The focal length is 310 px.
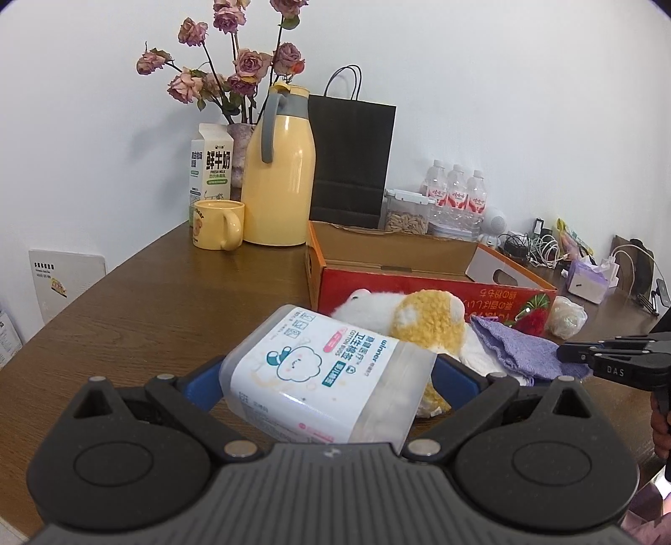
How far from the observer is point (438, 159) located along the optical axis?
79.1 centimetres

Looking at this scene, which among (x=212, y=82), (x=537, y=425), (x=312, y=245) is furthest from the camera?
(x=212, y=82)

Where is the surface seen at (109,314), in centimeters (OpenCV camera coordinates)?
(-25.4, 3.9, 28.8)

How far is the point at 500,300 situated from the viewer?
0.339m

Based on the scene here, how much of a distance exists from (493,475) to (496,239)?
92.4 cm

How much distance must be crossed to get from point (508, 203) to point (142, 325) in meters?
0.978

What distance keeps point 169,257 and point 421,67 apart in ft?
2.552

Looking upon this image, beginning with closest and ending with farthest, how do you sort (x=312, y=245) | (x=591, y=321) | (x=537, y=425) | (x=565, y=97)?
(x=537, y=425)
(x=312, y=245)
(x=591, y=321)
(x=565, y=97)

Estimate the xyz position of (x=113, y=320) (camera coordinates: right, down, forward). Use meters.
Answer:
(-0.239, 0.044, 0.279)

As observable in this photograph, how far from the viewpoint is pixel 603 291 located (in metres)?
0.536

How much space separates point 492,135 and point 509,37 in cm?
36.4

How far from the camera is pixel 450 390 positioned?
0.116 metres

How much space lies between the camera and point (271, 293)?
0.400m

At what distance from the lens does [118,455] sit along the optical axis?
46 millimetres

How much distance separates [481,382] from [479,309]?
26.9cm

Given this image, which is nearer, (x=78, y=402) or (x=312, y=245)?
(x=78, y=402)

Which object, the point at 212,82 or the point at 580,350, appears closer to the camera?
the point at 580,350

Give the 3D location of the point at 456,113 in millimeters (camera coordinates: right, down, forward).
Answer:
(345, -467, 743)

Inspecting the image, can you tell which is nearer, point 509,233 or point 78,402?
point 78,402

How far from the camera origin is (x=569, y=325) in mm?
352

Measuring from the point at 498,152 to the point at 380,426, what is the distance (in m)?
0.941

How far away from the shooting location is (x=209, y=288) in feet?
1.274

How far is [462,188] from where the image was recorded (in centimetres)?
79.6
